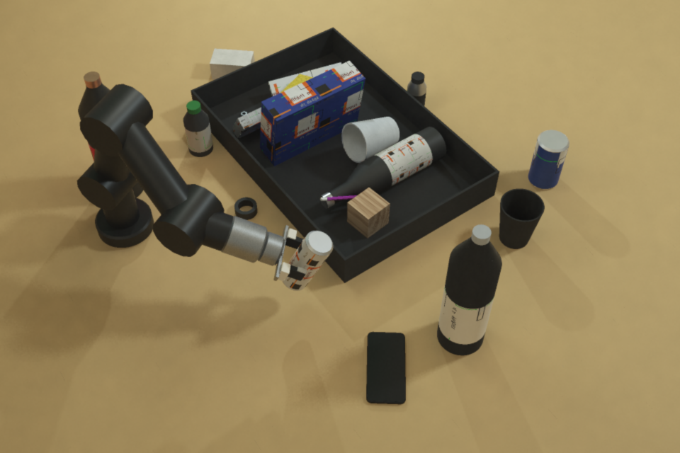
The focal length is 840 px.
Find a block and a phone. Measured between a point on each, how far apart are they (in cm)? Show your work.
Block: at (229, 61), depth ≈ 201.2 cm
Phone: at (386, 368), depth ≈ 152.5 cm
Offset across the image ≈ 74.6 cm
Depth offset = 201.2 - 152.5 = 48.7 cm
Straight-line distance = √(offset across the image² + depth offset²) = √(74.6² + 48.7²) = 89.1 cm
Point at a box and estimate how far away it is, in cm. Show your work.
Pixel: (310, 112)
Opposite edges: (260, 137), (363, 85)
Apparent span = √((363 - 260)² + (137 - 85)²) = 115 px
Real span ≈ 25.1 cm
Distance = focal length · real span / apparent span = 840 · 25.1 / 115 = 183.3 cm
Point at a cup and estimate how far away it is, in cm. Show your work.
Pixel: (520, 210)
Opposite edges: (503, 243), (529, 190)
Apparent span = √((529 - 503)² + (243 - 190)²) = 59 px
Real span ≈ 12.0 cm
Distance = focal length · real span / apparent span = 840 · 12.0 / 59 = 170.8 cm
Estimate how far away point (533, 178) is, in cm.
180.4
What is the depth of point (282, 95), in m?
1.75
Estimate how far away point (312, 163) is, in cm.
186.0
